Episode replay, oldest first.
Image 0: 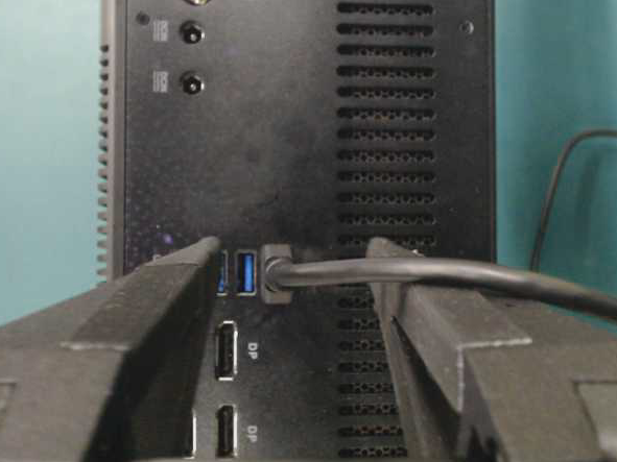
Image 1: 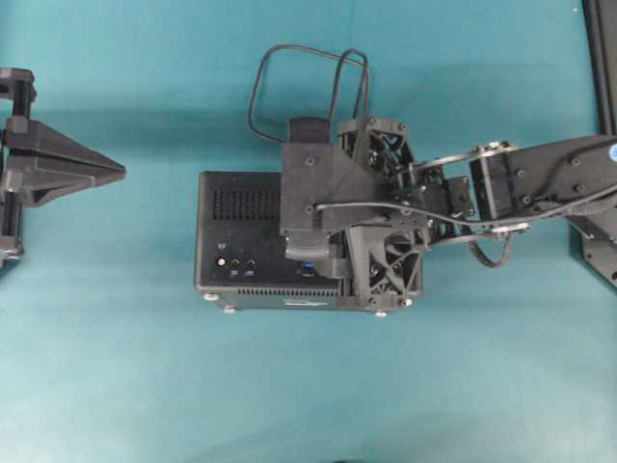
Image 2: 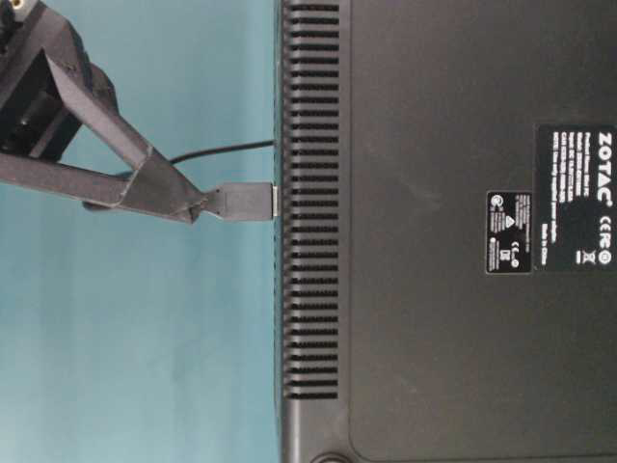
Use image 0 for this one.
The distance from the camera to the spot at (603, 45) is 41.2 cm.
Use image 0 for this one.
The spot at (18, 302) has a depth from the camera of 37.6 cm.
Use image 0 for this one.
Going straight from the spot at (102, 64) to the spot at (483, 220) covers 12.2 cm.
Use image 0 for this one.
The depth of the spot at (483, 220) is 20.6 cm.
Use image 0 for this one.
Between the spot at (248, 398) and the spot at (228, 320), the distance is 2.4 cm.
